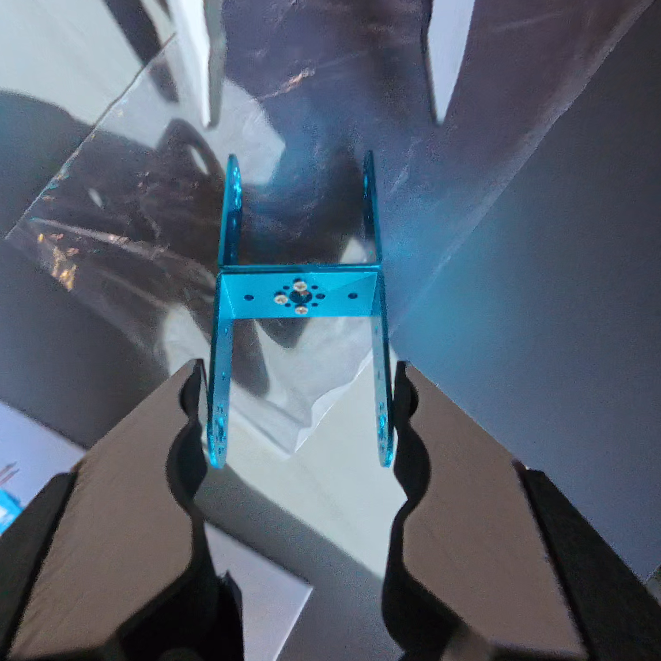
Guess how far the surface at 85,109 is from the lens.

about 24.3 cm

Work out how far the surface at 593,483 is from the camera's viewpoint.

about 16.8 cm

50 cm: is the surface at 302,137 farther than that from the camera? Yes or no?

no

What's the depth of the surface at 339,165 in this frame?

about 21.9 cm

